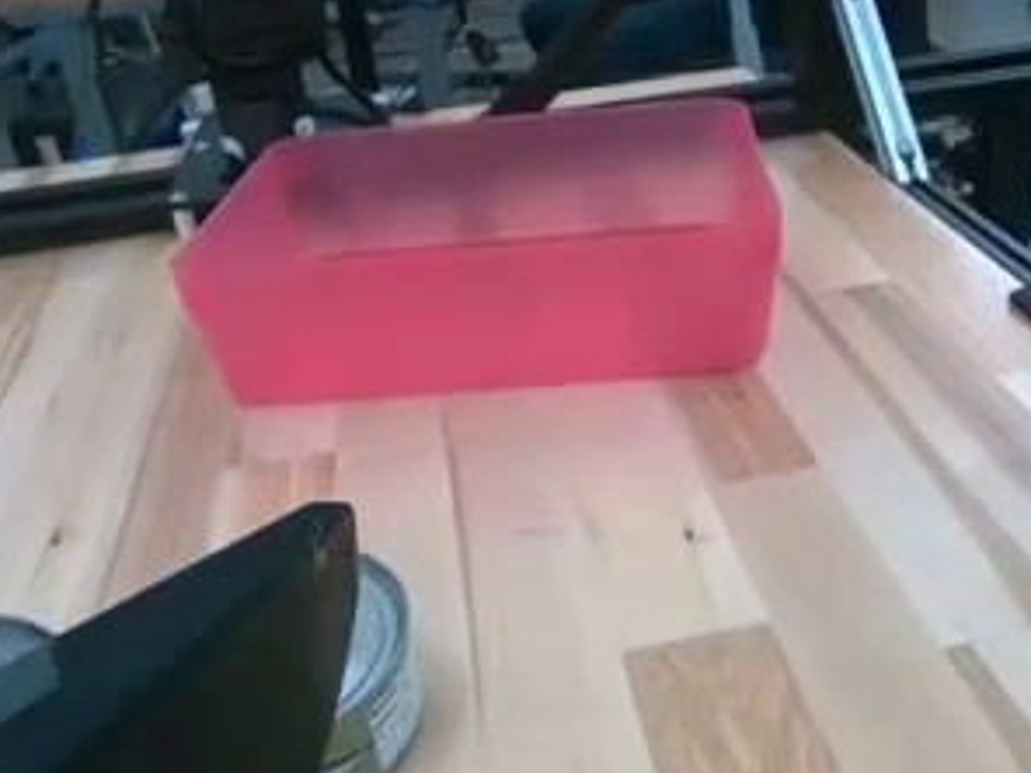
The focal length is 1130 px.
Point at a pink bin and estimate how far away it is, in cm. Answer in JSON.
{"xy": [545, 245], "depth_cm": 44.0}
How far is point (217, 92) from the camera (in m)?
0.674
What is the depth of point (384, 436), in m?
0.456
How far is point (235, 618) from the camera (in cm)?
7.9
